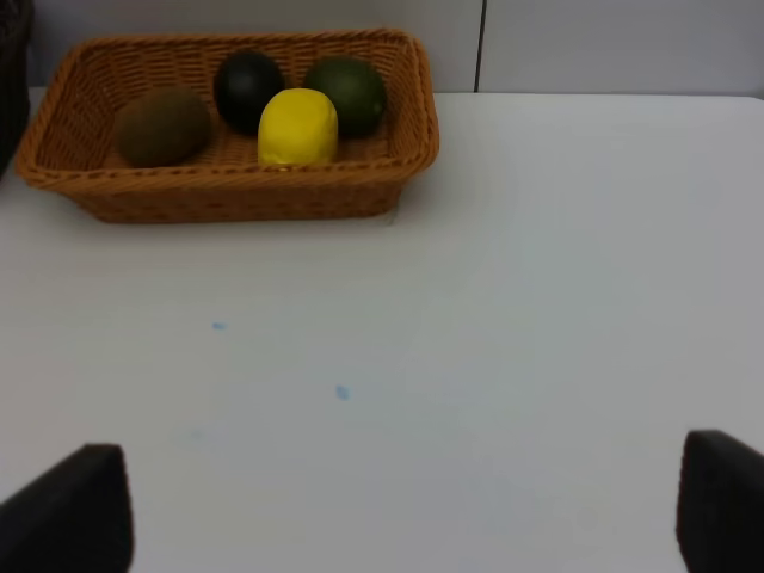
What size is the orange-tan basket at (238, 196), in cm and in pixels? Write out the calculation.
Actual span ≈ 29.0 cm
Edges: (27, 132), (437, 122)
Span in the image = √((437 − 27)² + (132 − 122)²) = 410 px
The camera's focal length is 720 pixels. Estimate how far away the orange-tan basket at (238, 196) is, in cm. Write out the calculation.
Depth = focal length × actual span / span in the image = 720 × 29.0 / 410 = 50.9 cm
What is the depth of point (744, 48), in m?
0.62
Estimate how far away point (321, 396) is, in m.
0.44
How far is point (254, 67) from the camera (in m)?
0.57
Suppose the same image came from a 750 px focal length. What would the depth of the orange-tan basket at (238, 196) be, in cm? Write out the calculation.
Depth = focal length × actual span / span in the image = 750 × 29.0 / 410 = 53.0 cm
